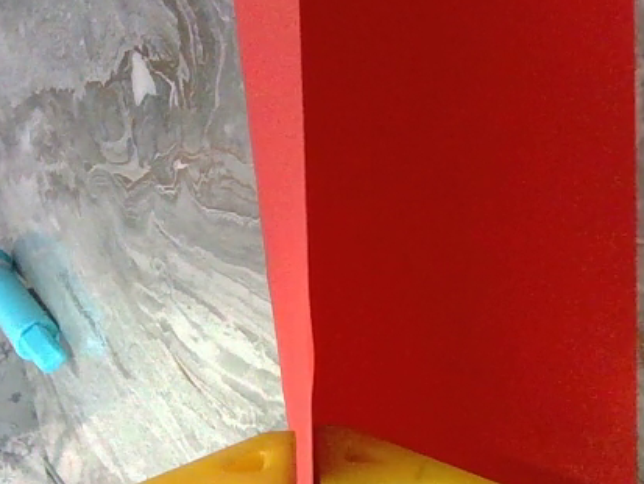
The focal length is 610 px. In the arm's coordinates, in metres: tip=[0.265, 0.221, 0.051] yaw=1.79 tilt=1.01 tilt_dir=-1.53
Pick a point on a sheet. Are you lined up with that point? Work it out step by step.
Sheet: pixel (468, 163)
Where the gripper would land if lowered vertically: (426, 402)
Offset right in the image: about 0.002 m
Offset up in the image: about 0.042 m
Image right, in the arm's axes = (cos(yaw), sin(yaw)) = (cos(1.79), sin(1.79)) = (-0.217, 0.976)
Image up, in the arm's axes = (-sin(yaw), cos(yaw)) = (-0.976, -0.217)
Move = offset right * image right + offset up * image up = 0.002 * (-0.217, 0.976) + 0.042 * (-0.976, -0.217) = (-0.041, -0.007) m
New position = tip + move = (0.265, 0.221) + (-0.041, -0.007) = (0.224, 0.214) m
Distance to move = sqrt((-0.041)^2 + (-0.007)^2) = 0.042 m
Lined up (within 0.02 m)? 0.042 >= 0.02, so no
